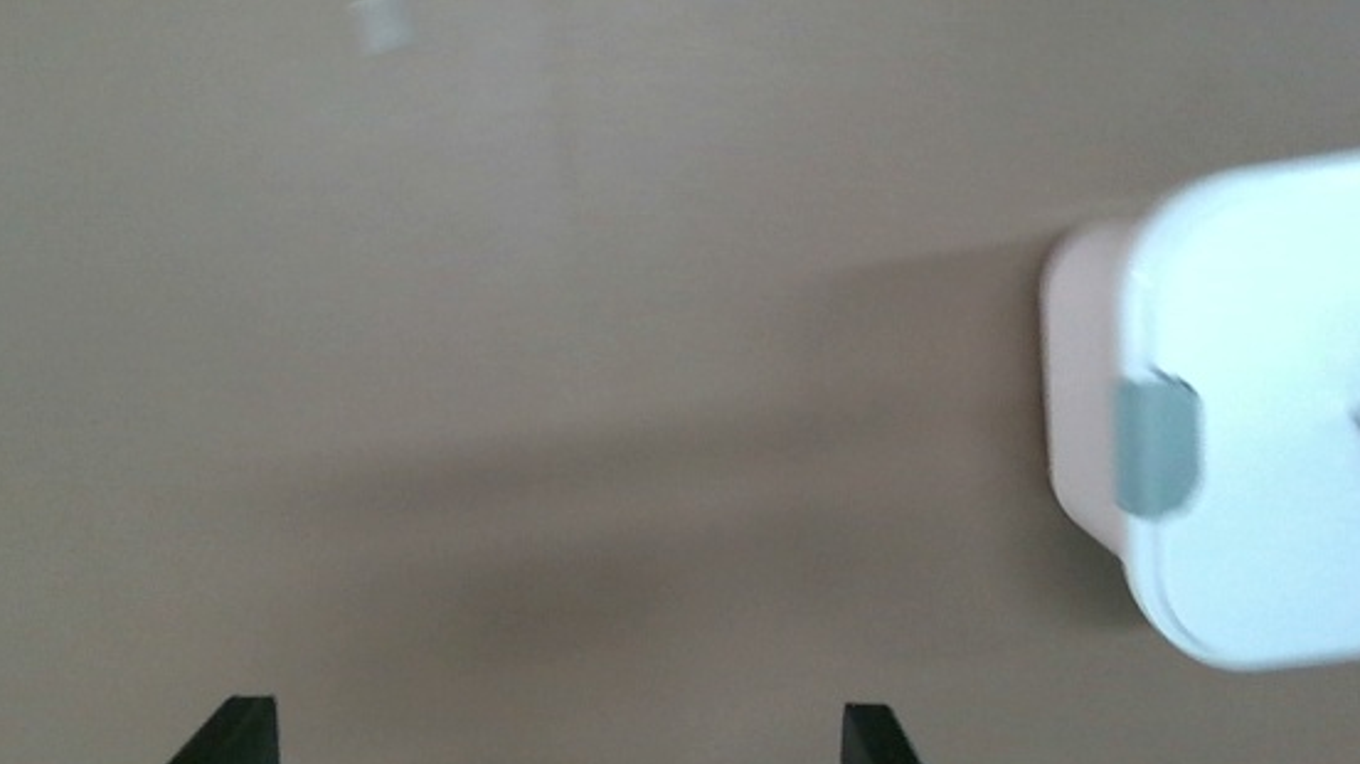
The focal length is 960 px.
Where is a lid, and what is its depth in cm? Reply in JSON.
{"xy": [1260, 439], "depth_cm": 43.2}
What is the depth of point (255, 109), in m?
0.500
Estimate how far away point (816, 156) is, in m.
0.521
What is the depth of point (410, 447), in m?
0.538
